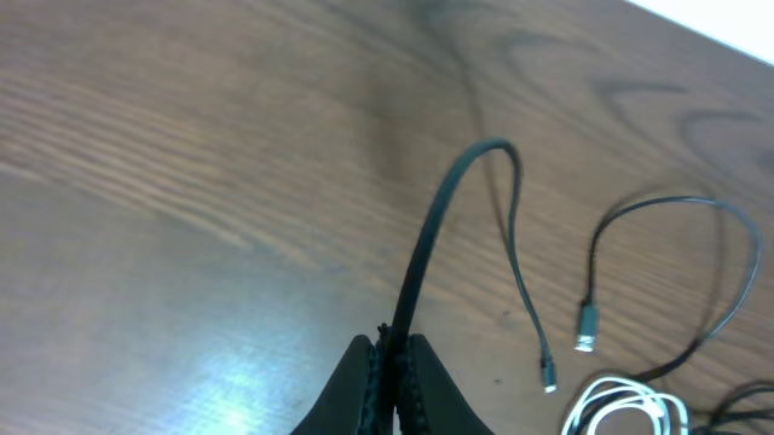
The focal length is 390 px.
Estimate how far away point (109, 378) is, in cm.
29.7
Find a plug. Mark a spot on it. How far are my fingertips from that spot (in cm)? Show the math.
Where the fingertips would meet: at (385, 356), depth ≈ 9.5 cm
Plug: at (589, 313), depth ≈ 36.0 cm
Ahead = object depth − fingertip depth = 36.0 − 9.5 = 26.5 cm
Right of the fingertips ≈ 18.5 cm
Down from the fingertips ≈ 5.5 cm
Distance = √(ahead² + right² + down²) = √(26.5² + 18.5² + 5.5²) = 32.8 cm
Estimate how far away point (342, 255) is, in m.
0.332
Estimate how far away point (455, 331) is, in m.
0.342
